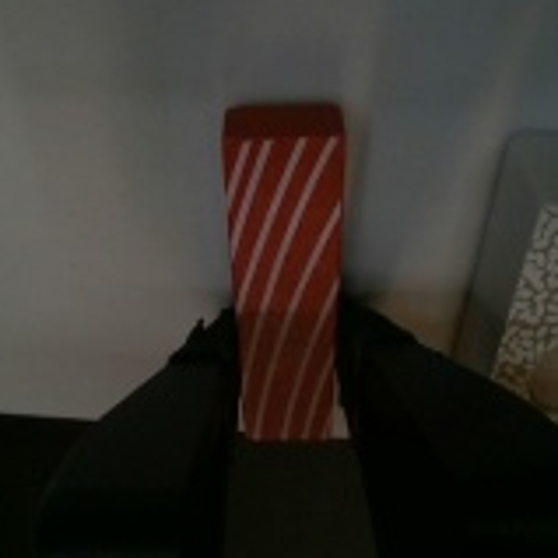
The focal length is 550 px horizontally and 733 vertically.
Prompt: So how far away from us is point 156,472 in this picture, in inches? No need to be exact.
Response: Point 156,472 sits about 3 in away.

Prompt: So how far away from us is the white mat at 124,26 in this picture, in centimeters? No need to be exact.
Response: The white mat at 124,26 sits about 11 cm away.

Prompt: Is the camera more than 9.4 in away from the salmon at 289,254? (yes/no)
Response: No.

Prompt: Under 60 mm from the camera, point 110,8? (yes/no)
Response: No.

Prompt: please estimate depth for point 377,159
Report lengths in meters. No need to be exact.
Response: Depth: 0.12 m.

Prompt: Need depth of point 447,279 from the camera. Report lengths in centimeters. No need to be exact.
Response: Roughly 14 cm.

